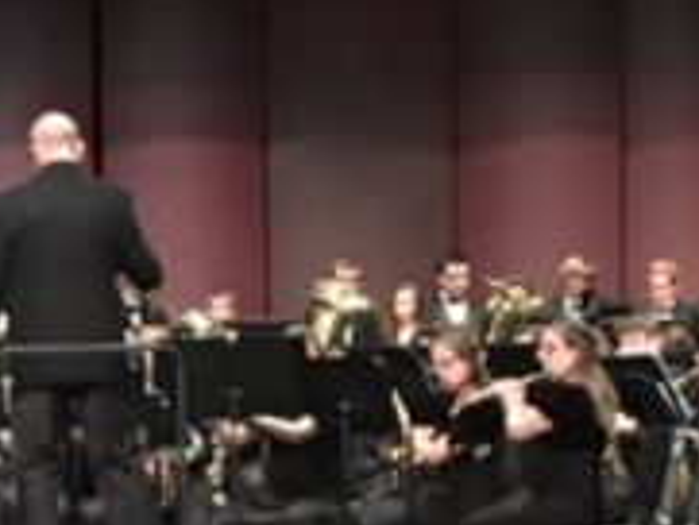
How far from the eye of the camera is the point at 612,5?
14.0 metres

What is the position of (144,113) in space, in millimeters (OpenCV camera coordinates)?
(-1140, -827, 13833)

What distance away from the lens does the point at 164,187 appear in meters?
13.9

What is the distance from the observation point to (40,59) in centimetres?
1372

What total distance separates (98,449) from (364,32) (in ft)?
23.6

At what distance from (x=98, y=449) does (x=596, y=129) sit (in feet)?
24.2

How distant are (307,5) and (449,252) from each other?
5.25 feet

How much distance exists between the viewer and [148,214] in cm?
1389

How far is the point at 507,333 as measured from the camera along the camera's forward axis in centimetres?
952

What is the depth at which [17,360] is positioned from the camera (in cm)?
677

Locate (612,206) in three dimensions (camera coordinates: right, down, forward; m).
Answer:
(1.43, -0.31, 14.03)

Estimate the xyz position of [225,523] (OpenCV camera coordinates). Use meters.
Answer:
(-0.38, 0.80, 7.68)

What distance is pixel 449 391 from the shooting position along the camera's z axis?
7475 millimetres

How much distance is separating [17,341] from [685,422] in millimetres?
1853

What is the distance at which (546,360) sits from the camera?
7.29 metres

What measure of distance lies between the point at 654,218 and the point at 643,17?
111 centimetres

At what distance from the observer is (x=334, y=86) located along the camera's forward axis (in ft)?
45.6
